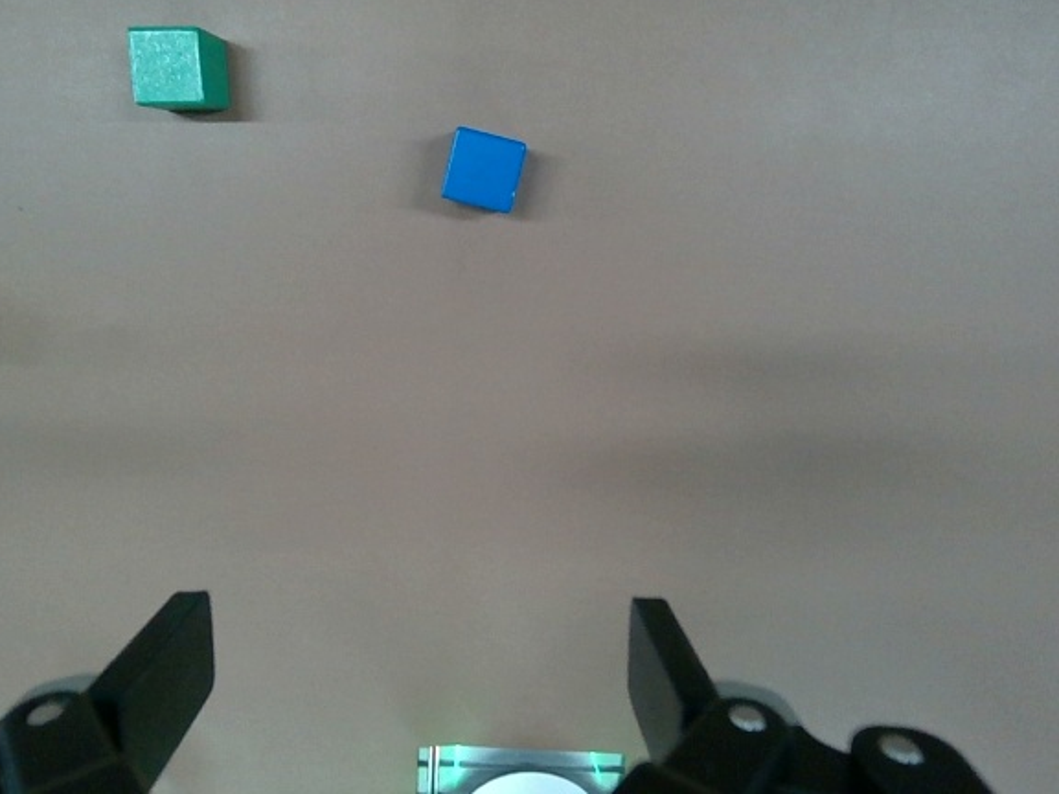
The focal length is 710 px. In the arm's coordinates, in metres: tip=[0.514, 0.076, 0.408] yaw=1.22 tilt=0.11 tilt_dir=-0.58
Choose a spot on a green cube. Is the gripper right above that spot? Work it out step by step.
Green cube: pixel (179, 63)
Spot straight below the gripper: (469, 315)
Gap right in the image ≈ -0.191 m
Gap up in the image ≈ 0.184 m
Image right, in the arm's axes = (cos(yaw), sin(yaw)) = (cos(1.22), sin(1.22)) = (0.344, 0.939)
Image up, in the arm's axes = (-sin(yaw), cos(yaw)) = (-0.939, 0.344)
Move = gap right × image right + gap up × image up = -0.191 × (0.344, 0.939) + 0.184 × (-0.939, 0.344) = (-0.238, -0.116) m
New position = tip + move = (0.514, 0.076) + (-0.238, -0.116) = (0.276, -0.040) m
Distance to move = √((-0.238)² + (-0.116)²) = 0.265 m
Lined up (within 0.02 m)? 0.265 ≥ 0.02, so no
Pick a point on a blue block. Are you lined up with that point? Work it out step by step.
Blue block: pixel (484, 168)
Spot straight below the gripper: (469, 315)
Gap right in the image ≈ 0.013 m
Gap up in the image ≈ 0.112 m
Image right, in the arm's axes = (cos(yaw), sin(yaw)) = (cos(1.22), sin(1.22)) = (0.344, 0.939)
Image up, in the arm's axes = (-sin(yaw), cos(yaw)) = (-0.939, 0.344)
Move = gap right × image right + gap up × image up = 0.013 × (0.344, 0.939) + 0.112 × (-0.939, 0.344) = (-0.101, 0.051) m
New position = tip + move = (0.514, 0.076) + (-0.101, 0.051) = (0.413, 0.127) m
Distance to move = √((-0.101)² + 0.051²) = 0.113 m
Lined up (within 0.02 m)? 0.113 ≥ 0.02, so no
